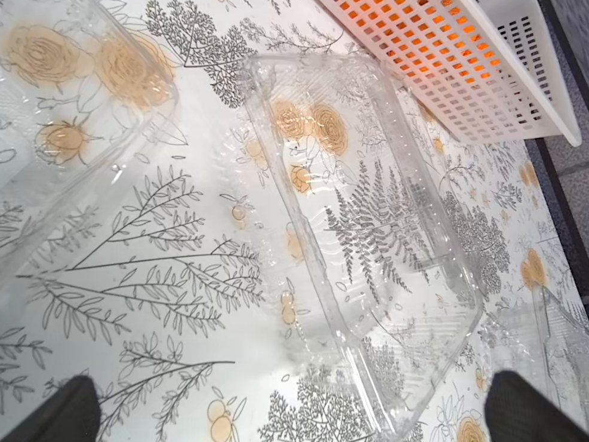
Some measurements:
If you compare the basket at (463, 40) and the container at (379, 337), the one nearest the gripper jaws is the container.
